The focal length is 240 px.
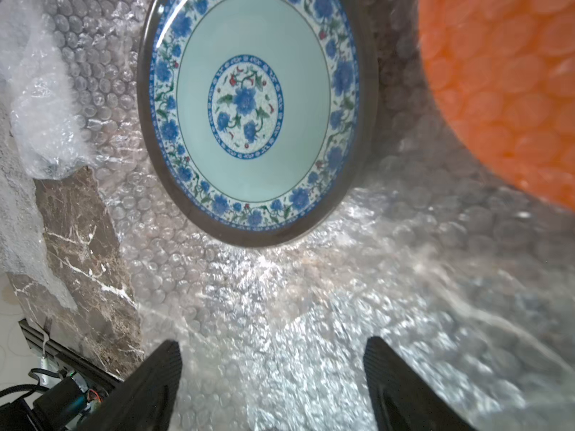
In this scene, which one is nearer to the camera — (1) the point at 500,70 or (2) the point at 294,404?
(1) the point at 500,70

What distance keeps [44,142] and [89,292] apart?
0.675 ft

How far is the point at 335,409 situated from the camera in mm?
184

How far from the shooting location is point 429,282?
0.13 m

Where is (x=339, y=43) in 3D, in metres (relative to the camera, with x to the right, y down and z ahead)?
(0.024, -0.074, 0.113)

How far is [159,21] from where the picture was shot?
0.14 metres

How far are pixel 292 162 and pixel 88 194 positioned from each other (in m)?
0.25

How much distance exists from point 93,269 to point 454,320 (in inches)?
14.81

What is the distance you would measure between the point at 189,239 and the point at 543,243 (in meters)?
0.21

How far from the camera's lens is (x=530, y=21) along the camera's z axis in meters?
0.08

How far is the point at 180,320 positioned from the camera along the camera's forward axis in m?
0.24

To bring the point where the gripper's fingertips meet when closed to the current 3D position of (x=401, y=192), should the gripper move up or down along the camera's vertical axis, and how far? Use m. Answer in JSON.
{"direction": "up", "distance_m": 0.061}

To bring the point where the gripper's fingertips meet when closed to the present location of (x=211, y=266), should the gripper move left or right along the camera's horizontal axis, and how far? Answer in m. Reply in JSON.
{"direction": "left", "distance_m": 0.058}

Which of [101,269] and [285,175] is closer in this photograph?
[285,175]

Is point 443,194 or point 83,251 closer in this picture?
point 443,194

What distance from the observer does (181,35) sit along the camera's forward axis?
0.14 m

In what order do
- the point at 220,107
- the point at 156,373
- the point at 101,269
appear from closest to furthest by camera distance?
the point at 156,373
the point at 220,107
the point at 101,269

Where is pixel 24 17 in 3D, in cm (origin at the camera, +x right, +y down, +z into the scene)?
(-21.2, -14.8, 17.8)

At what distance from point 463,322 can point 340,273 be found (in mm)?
63

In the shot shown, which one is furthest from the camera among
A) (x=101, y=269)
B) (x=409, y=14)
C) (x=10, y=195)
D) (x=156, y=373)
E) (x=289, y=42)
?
(x=10, y=195)

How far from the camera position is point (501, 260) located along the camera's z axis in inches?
4.56

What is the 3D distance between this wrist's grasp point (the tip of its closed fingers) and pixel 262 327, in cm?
10.4

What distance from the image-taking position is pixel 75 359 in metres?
0.43

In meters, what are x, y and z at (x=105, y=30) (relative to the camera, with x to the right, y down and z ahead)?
(-0.141, -0.134, 0.177)

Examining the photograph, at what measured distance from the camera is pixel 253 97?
142 mm

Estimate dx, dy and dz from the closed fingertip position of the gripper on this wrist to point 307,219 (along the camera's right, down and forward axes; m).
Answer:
(0.017, -0.048, 0.041)

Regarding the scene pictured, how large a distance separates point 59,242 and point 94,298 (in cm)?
9.0
